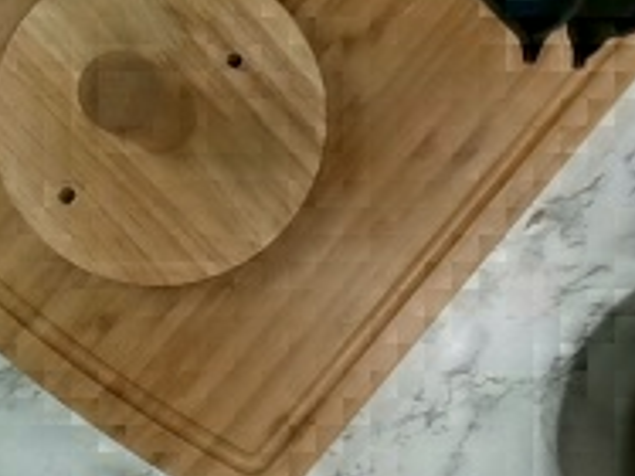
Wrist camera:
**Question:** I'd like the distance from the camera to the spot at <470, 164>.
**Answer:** About 46.5cm.

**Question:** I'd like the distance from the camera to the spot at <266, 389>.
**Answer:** About 46.4cm.

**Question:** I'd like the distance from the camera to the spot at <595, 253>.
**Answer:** About 47.7cm.

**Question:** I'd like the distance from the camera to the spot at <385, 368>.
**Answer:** About 46.1cm.

